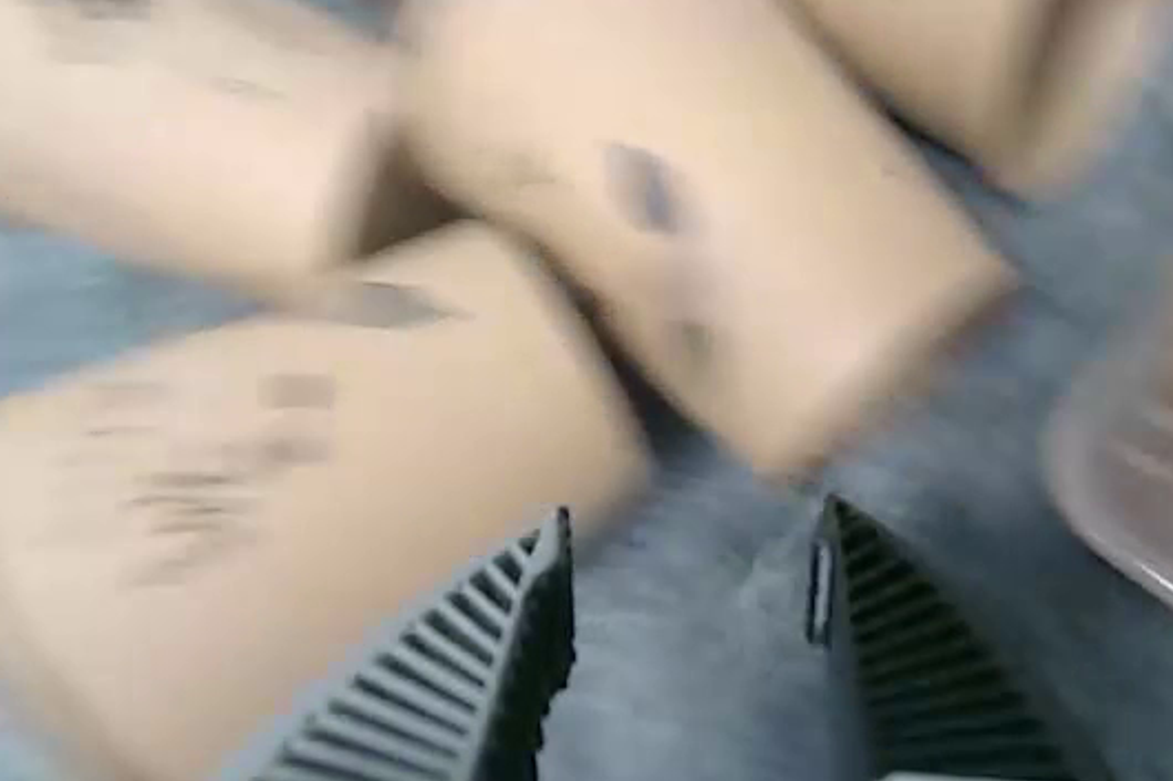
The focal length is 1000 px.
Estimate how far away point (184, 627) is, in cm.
11.9
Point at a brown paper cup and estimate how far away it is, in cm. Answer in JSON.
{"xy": [620, 96], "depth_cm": 14.5}
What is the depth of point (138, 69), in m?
0.160
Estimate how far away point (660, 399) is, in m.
0.179
